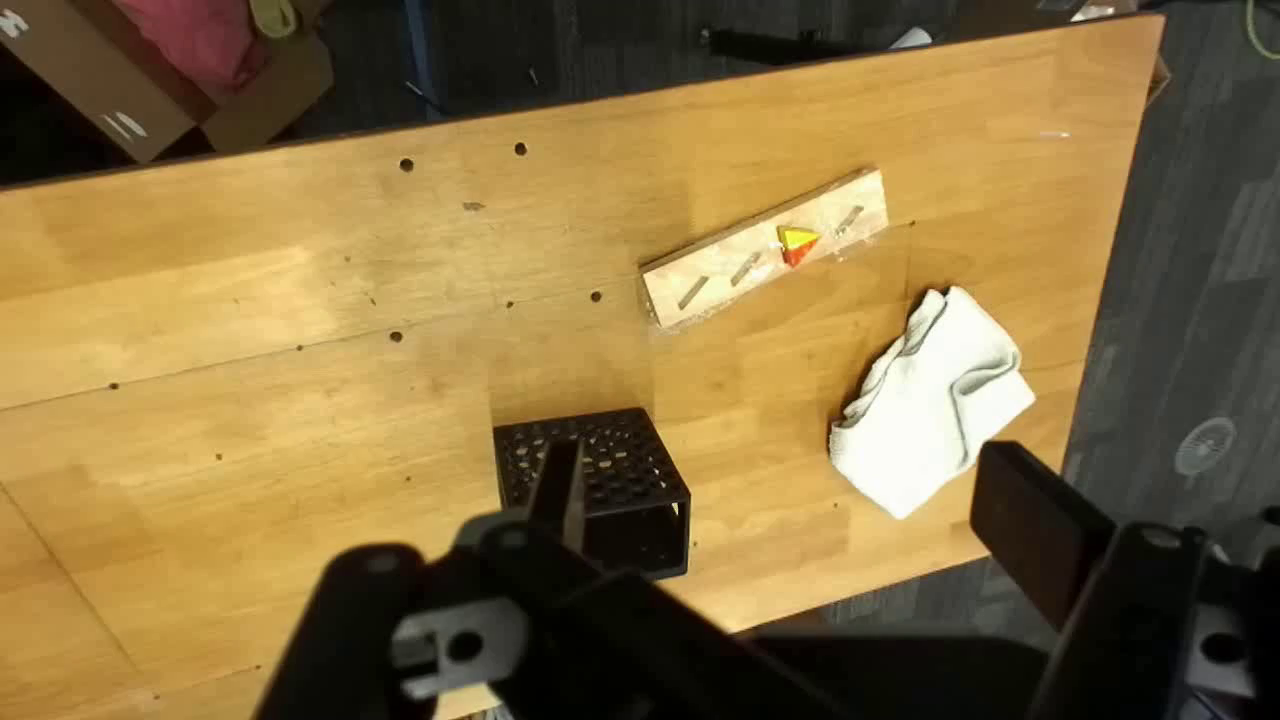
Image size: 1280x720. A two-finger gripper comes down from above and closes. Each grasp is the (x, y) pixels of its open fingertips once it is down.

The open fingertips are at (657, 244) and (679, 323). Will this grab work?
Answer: No

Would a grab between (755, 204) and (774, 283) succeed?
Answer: Yes

